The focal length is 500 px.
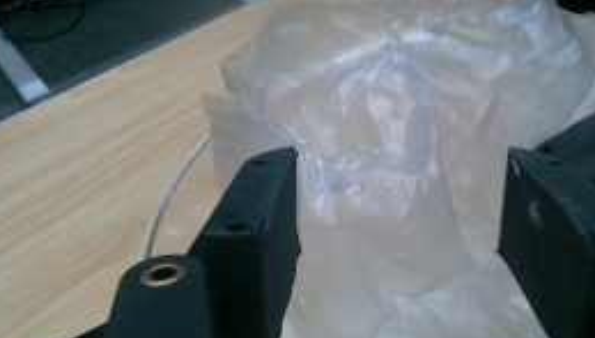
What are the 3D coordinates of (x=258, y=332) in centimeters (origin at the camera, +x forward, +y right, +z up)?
(7.7, -0.6, -2.5)

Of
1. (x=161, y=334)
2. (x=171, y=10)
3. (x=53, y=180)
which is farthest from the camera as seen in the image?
(x=171, y=10)

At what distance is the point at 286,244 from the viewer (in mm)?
93

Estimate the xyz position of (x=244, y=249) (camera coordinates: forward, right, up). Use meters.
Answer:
(0.073, -0.007, -0.011)

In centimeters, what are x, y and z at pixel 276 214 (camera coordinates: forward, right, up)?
(8.4, -0.3, -0.8)

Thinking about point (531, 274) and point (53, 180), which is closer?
point (531, 274)

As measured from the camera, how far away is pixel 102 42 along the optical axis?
1690 millimetres

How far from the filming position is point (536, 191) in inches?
3.36

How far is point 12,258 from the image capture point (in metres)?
0.33

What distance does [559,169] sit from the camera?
88 millimetres

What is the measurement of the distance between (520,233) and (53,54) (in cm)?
180.8

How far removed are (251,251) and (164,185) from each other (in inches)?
11.76

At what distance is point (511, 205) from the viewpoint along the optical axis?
101 millimetres

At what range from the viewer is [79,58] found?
163.9cm

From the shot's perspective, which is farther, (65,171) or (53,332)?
(65,171)

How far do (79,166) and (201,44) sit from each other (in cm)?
16.1

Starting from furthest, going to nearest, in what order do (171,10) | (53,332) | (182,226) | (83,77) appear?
(171,10)
(83,77)
(182,226)
(53,332)

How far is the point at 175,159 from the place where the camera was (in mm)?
375

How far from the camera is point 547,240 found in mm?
81

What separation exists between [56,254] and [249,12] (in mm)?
292

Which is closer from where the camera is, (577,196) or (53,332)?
(577,196)

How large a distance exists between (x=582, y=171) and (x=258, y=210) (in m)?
0.08

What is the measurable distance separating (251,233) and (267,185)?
0.02 meters
